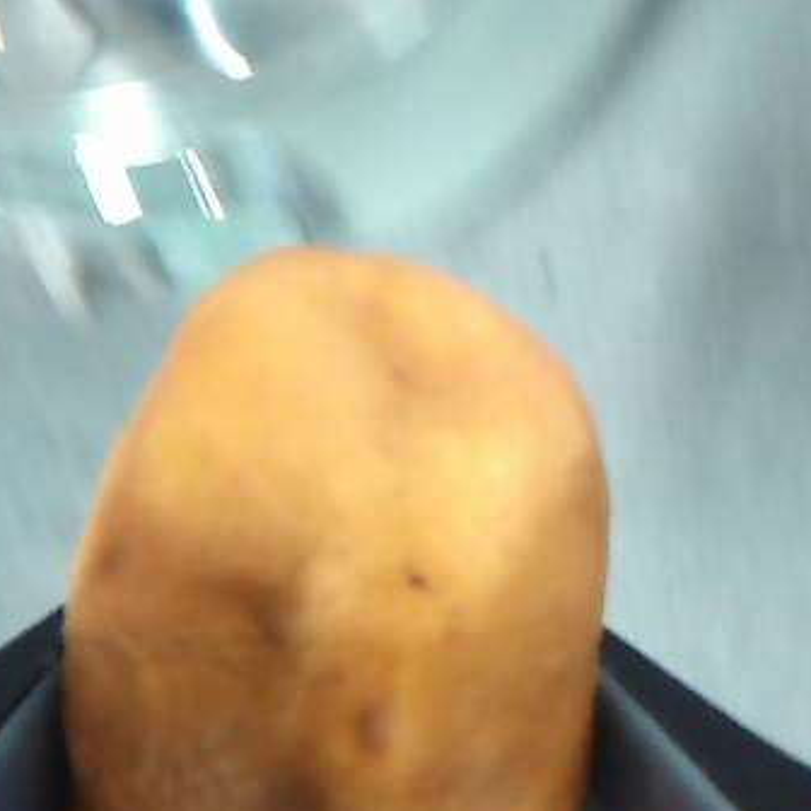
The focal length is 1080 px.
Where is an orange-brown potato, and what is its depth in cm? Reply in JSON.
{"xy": [341, 592], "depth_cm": 8.6}
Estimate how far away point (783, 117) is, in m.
0.32
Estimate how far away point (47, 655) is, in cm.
11.0
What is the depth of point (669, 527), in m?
0.32
